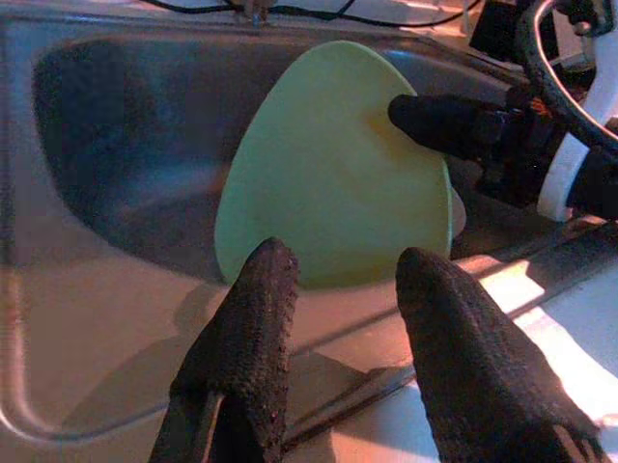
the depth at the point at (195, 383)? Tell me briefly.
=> Approximately 0.061 m.
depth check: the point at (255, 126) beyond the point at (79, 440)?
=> yes
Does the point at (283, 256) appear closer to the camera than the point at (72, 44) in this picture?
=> yes
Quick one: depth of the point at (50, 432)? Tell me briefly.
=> Close to 0.084 m.
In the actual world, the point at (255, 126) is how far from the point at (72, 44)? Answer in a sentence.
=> My estimate is 0.167 m.
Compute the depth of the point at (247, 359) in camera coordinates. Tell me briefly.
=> Roughly 0.062 m from the viewpoint.
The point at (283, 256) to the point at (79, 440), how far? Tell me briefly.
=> approx 0.058 m
